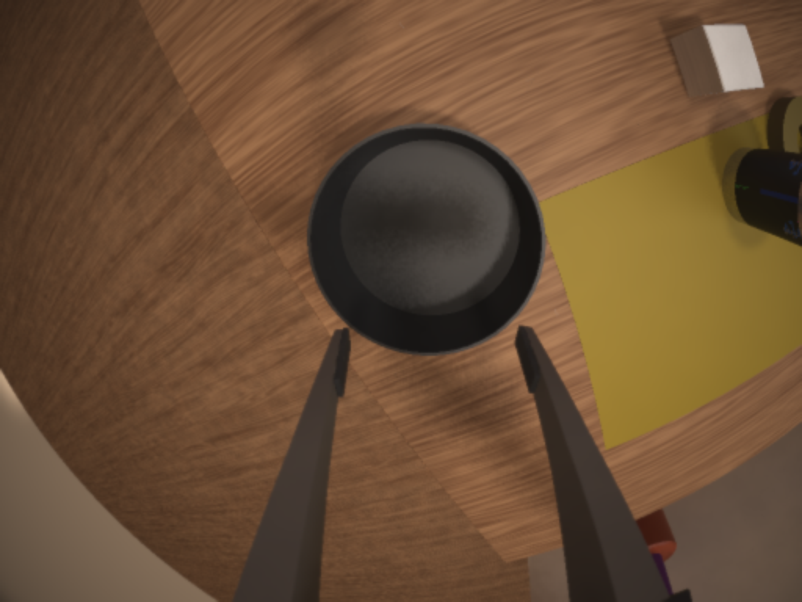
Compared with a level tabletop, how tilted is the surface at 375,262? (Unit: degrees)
Approximately 0 deg.

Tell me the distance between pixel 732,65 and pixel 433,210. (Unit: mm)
Approximately 218mm.

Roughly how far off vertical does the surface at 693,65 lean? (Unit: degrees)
Approximately 0 deg.

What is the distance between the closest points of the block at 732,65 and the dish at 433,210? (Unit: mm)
Approximately 143mm.

